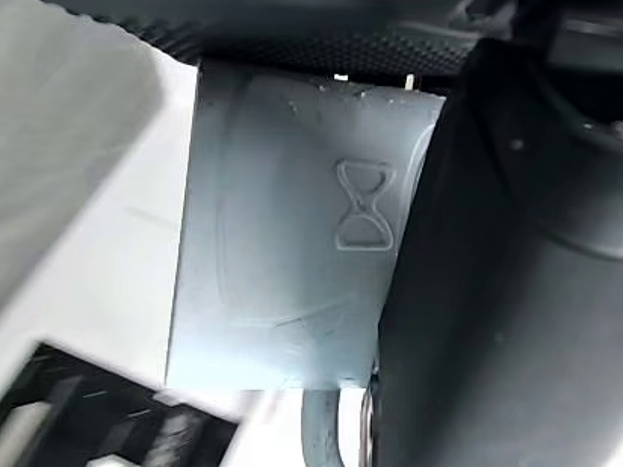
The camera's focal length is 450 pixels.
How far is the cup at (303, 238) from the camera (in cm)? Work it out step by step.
Actual size ≈ 5.9 cm
Opposite edges: (286, 385), (322, 77)
Size in the image = √((322 - 286)² + (385 - 77)²) = 310 px
Distance = focal length × actual size / size in the image = 450 × 5.9 / 310 = 8.6 cm
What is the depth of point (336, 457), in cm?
9.5
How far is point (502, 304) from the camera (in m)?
0.052
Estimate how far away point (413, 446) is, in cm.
6.9
